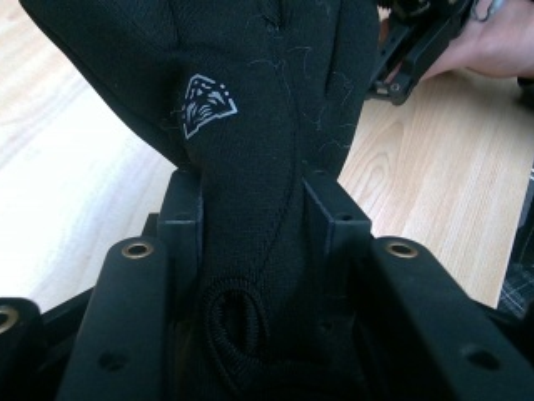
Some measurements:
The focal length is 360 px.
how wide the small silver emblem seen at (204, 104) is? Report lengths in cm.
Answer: 1.4
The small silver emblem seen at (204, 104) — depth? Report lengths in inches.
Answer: 3.9
